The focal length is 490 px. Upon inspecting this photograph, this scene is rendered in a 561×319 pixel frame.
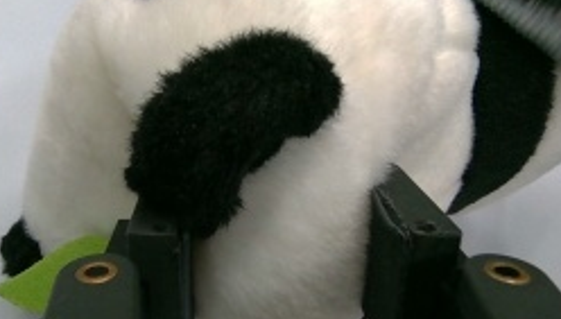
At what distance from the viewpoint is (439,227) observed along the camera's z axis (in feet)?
0.258

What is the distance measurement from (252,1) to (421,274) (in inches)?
2.53

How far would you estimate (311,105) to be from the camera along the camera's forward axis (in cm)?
10.1

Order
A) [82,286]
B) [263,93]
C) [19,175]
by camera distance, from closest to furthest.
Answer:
[82,286] < [263,93] < [19,175]

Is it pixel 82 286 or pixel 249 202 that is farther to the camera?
pixel 249 202

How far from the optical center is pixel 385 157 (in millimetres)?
105

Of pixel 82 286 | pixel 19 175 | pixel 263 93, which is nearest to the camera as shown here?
pixel 82 286

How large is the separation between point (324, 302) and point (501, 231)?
0.199 meters

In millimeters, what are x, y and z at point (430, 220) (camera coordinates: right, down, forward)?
(24, 10, 80)

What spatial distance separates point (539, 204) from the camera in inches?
12.08

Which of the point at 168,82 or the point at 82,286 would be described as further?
the point at 168,82

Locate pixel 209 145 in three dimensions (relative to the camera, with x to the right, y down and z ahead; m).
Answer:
(-0.014, -0.003, 0.095)

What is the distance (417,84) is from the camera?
0.114 metres

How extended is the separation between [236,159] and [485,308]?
2.04 inches

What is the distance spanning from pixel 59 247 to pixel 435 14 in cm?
10.8

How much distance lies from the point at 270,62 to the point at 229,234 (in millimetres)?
39

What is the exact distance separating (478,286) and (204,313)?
0.067 metres

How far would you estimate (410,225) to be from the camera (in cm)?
7.8

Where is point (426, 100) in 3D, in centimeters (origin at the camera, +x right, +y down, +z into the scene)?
(3.3, -1.4, 11.9)

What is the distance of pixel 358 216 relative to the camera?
96 mm

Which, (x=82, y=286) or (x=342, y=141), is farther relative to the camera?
(x=342, y=141)

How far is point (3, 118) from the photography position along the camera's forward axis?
0.196 metres

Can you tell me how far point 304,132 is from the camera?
0.104 m
